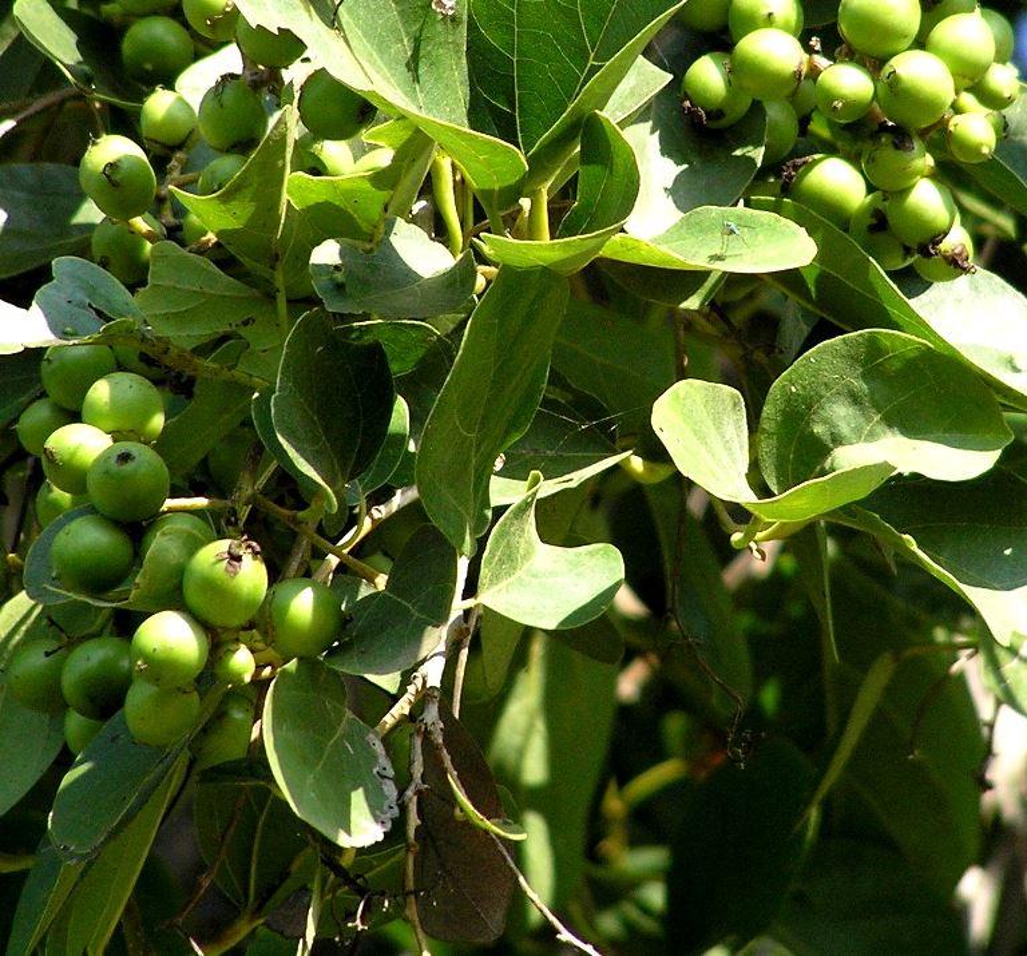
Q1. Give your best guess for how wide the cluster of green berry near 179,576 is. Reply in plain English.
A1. Best guess: 48 millimeters.

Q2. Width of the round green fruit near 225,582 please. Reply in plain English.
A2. Around 15 millimeters across.

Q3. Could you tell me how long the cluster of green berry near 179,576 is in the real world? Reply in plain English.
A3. About 80 millimeters.

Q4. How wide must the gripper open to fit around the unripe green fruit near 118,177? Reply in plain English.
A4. Roughly 13 millimeters.

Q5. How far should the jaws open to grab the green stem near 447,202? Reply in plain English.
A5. roughly 4 millimeters

